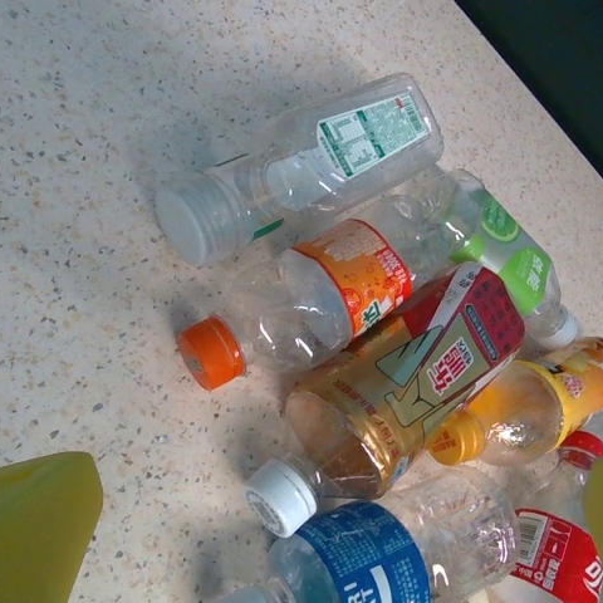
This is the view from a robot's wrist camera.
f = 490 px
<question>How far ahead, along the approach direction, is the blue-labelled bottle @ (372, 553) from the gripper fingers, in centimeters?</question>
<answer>6.7 cm.</answer>
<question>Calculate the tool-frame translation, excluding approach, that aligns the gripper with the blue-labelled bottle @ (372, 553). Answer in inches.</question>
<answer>0.5 in to the right, 4.5 in down.</answer>
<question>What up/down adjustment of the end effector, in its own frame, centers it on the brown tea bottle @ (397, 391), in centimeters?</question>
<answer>6.5 cm down.</answer>
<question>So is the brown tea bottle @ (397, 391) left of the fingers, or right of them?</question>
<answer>Right.</answer>
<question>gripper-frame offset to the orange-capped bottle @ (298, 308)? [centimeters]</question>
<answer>2.0 cm to the left, 3.0 cm down, 12.7 cm forward.</answer>
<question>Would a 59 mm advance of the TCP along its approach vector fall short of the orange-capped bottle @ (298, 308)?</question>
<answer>Yes.</answer>
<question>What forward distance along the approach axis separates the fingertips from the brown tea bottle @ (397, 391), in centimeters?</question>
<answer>11.3 cm.</answer>
